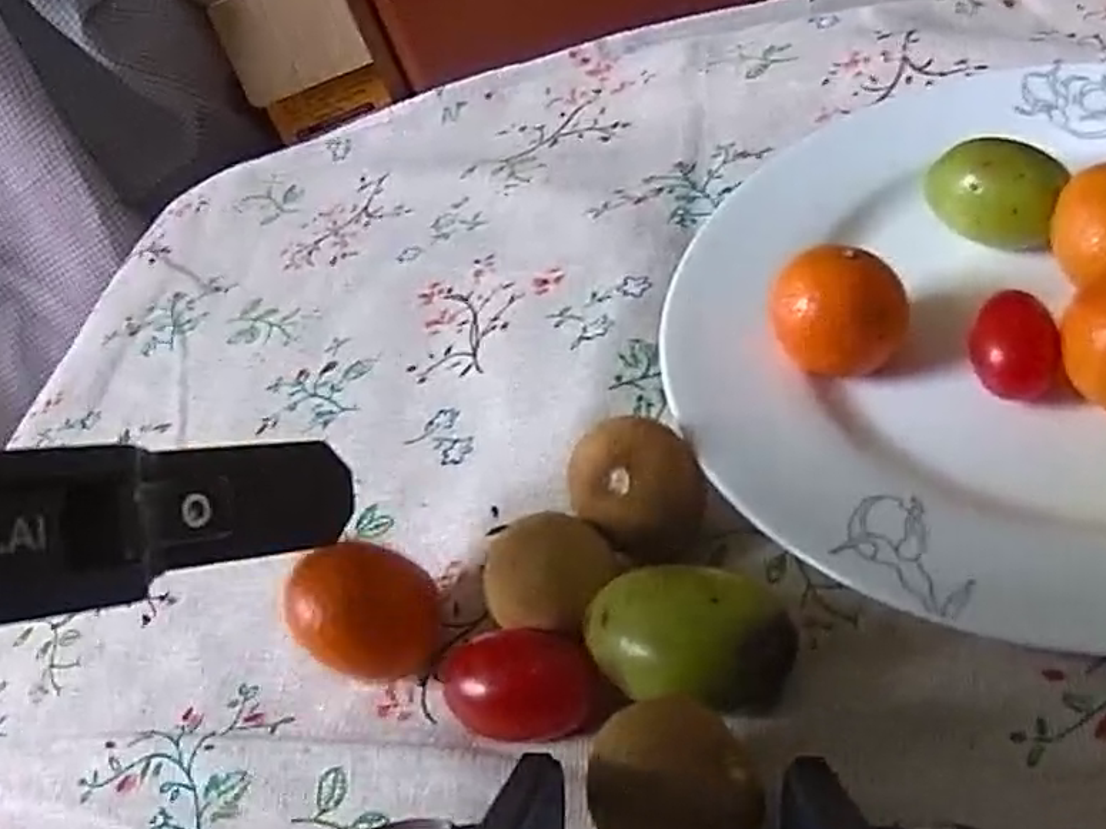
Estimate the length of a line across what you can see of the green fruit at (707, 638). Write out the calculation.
Physical size ≈ 3.7 cm
Endpoints: (584, 621), (797, 651)
Size in the image = √((797 − 584)² + (651 − 621)²) = 215 px
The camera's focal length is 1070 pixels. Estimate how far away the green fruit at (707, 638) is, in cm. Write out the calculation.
Depth = focal length × physical size / size in the image = 1070 × 3.7 / 215 = 18.4 cm
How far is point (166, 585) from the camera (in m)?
0.259
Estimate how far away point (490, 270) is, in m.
0.313
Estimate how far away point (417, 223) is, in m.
0.351
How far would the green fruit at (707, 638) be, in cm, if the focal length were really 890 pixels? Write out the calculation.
Depth = focal length × physical size / size in the image = 890 × 3.7 / 215 = 15.3 cm
